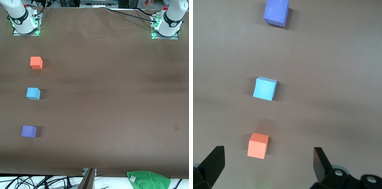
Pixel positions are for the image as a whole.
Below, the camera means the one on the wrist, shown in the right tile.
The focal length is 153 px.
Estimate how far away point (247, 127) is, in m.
0.58
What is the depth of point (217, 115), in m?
0.58
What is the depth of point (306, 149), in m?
0.59
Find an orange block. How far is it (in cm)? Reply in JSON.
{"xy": [258, 145], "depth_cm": 53.3}
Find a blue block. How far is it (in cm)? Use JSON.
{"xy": [264, 88], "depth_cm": 48.4}
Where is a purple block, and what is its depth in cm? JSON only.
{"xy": [276, 11], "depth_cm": 42.8}
